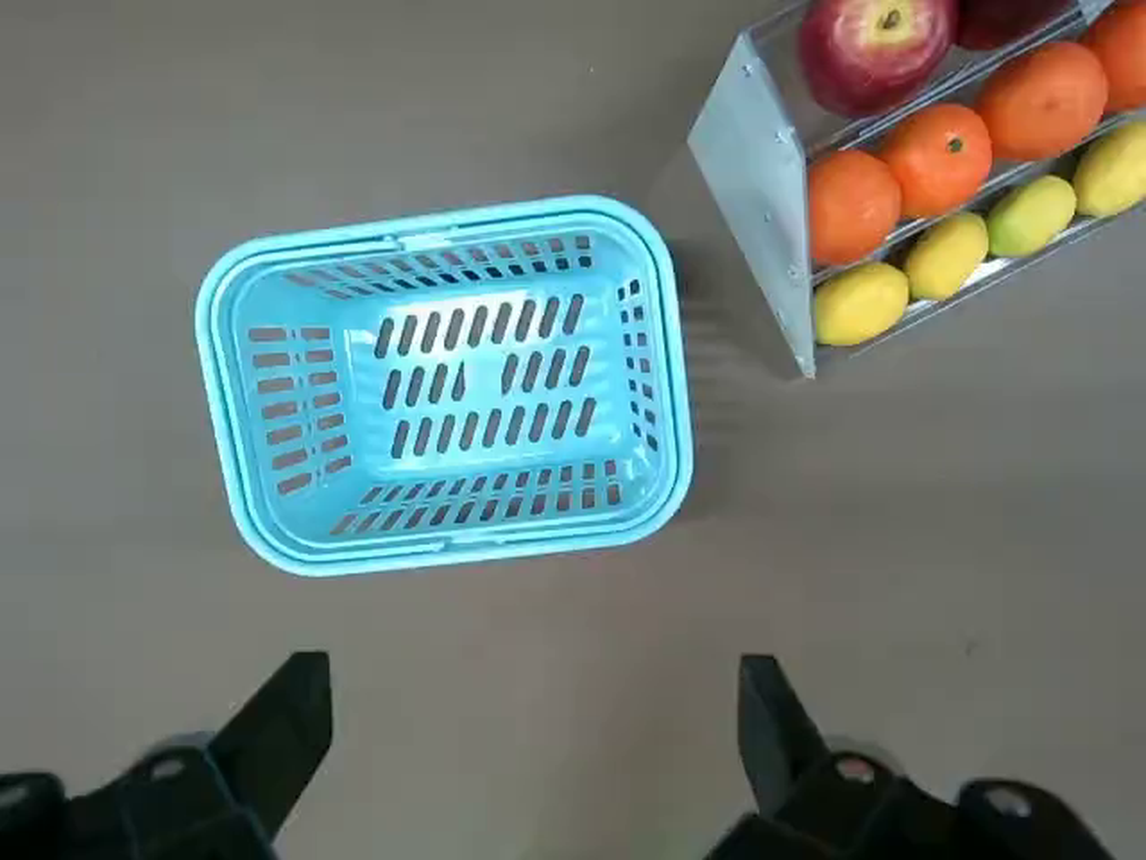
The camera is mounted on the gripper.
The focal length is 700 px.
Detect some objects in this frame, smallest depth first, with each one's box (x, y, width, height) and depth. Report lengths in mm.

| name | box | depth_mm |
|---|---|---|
| red apple | [799, 0, 159, 116] | 363 |
| orange fruit | [976, 41, 132, 120] | 447 |
| orange fruit | [808, 150, 93, 115] | 451 |
| metal fruit rack | [689, 0, 457, 378] | 457 |
| orange fruit | [879, 104, 113, 113] | 459 |
| blue plastic basket | [195, 197, 498, 378] | 641 |

